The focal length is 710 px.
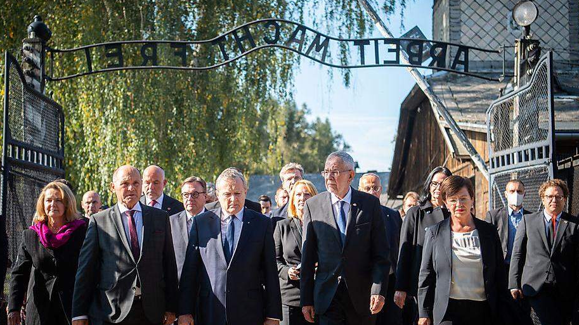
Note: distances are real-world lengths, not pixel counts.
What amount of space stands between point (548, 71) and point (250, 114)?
8.80 m

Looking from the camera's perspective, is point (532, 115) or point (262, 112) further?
point (262, 112)

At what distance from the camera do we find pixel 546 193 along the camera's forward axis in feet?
26.7

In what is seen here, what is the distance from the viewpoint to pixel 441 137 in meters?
21.4

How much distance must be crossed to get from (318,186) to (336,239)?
2944 centimetres

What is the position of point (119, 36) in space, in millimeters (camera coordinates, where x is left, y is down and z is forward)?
(3683, -2735, 15245)

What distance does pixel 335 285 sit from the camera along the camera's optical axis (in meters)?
6.42

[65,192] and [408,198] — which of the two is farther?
[408,198]

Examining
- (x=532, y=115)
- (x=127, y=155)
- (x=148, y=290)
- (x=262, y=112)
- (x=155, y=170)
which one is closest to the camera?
(x=148, y=290)

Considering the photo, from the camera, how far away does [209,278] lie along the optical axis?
617 centimetres

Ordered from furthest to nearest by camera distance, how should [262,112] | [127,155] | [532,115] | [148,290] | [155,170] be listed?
[262,112]
[127,155]
[532,115]
[155,170]
[148,290]

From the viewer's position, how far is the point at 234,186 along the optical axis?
6.19 m

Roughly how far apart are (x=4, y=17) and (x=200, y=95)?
4.37m

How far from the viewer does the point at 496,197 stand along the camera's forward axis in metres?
11.1

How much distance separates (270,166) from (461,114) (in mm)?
8530

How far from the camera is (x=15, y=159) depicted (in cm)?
869

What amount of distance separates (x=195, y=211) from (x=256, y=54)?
30.0 feet

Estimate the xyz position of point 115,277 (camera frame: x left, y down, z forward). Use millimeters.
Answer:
(1477, 981, 5967)

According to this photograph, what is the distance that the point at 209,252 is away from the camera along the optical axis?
6206 mm

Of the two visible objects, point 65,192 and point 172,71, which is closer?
point 65,192

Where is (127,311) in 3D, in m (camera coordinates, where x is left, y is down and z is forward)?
(1.36, 1.25, 5.88)

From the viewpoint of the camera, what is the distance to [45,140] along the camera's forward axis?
10.1 m

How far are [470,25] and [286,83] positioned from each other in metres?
9.94
